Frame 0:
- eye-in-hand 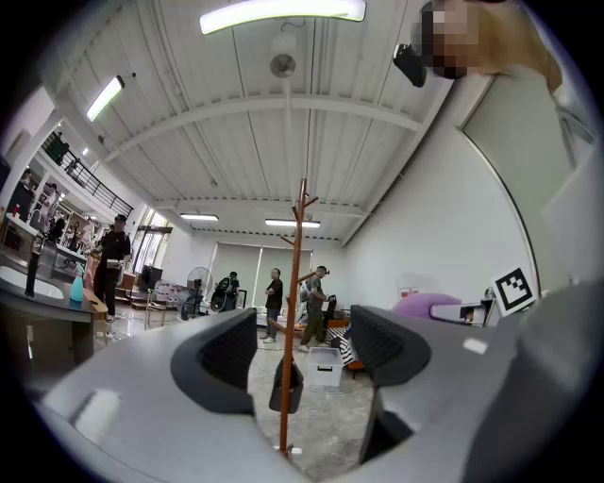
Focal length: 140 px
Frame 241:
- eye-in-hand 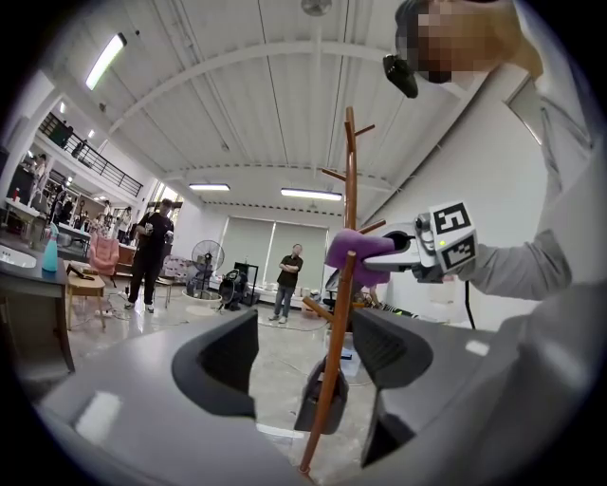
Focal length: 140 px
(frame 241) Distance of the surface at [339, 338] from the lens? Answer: around 0.28 meters
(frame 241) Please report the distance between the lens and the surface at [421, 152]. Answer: around 1.43 meters
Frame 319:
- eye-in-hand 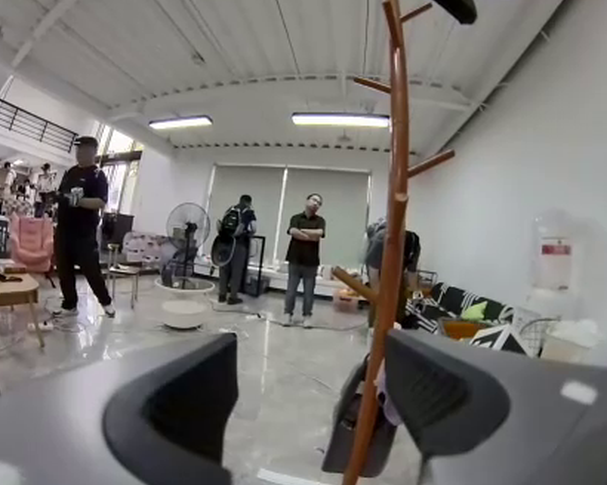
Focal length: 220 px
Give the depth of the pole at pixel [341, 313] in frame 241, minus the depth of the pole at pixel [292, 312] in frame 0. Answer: -0.23 meters
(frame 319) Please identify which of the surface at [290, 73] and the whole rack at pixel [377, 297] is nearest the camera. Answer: the whole rack at pixel [377, 297]
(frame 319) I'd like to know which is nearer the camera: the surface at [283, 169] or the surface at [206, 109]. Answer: the surface at [206, 109]
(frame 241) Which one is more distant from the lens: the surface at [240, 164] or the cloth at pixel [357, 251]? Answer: the surface at [240, 164]
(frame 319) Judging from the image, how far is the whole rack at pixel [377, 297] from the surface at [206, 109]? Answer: around 3.66 meters
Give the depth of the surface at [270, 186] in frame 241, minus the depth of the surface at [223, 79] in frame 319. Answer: 0.92 meters
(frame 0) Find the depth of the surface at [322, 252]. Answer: around 4.49 meters
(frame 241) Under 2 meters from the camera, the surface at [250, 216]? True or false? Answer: false
